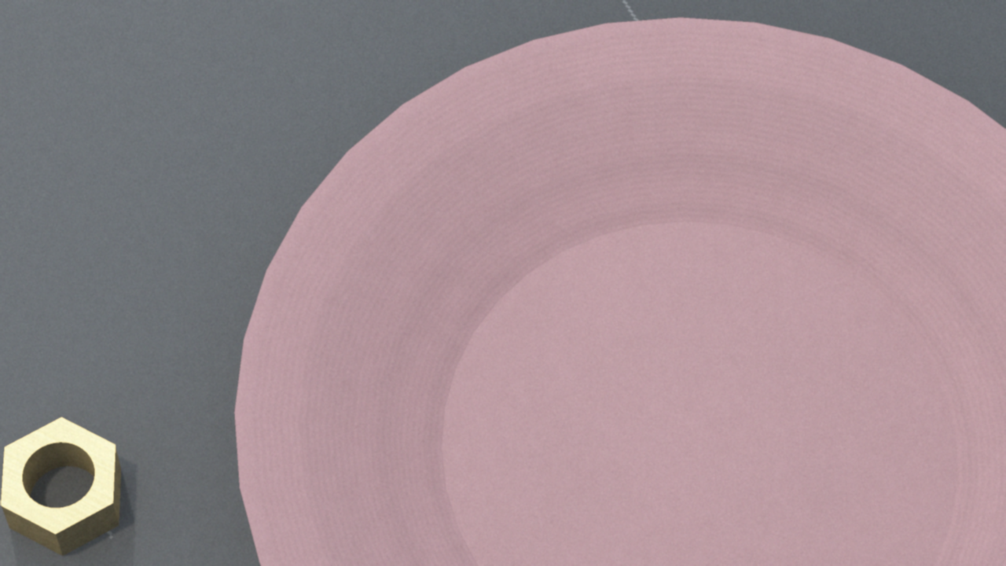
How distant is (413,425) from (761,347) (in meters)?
0.066

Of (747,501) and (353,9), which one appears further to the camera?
(353,9)

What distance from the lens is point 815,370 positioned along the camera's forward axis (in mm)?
459

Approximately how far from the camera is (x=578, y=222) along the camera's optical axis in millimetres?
471

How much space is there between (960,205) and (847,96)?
3.0cm

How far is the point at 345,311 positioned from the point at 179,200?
0.155ft

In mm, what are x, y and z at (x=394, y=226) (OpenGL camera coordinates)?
(-20, 10, -460)

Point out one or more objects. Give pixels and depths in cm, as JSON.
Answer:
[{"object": "nut", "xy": [51, 455], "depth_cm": 44.5}]

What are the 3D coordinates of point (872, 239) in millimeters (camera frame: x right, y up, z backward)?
(69, 8, -469)

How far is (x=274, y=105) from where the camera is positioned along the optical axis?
48.8cm

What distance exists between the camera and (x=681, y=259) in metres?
0.470

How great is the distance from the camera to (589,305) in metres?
0.464

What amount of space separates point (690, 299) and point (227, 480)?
0.091 m

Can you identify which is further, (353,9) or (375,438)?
(353,9)

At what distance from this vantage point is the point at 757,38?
1.561ft

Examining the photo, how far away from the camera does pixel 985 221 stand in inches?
18.25

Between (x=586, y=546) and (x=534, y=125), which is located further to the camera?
(x=534, y=125)

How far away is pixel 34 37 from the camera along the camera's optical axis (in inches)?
19.47
